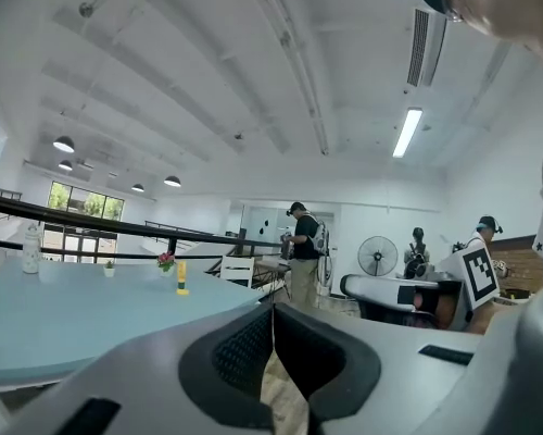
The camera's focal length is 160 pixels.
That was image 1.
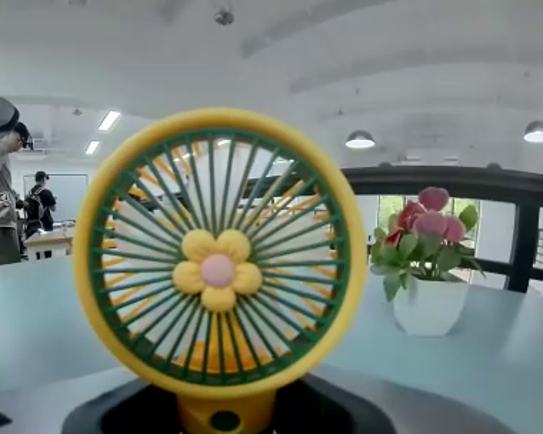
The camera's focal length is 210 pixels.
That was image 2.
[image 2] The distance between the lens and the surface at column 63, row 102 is 162 cm.
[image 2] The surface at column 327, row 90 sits 416 cm from the camera.
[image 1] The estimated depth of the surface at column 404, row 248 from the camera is 289 cm.
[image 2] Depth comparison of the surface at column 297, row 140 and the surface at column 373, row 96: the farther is the surface at column 373, row 96.
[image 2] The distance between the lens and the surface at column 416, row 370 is 15 cm.
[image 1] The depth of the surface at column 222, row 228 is 513 cm.
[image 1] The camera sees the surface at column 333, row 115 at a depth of 273 cm.
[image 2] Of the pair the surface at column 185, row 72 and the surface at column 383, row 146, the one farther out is the surface at column 383, row 146.
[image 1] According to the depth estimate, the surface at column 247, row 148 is 477 cm from the camera.
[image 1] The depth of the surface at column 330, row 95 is 230 cm.
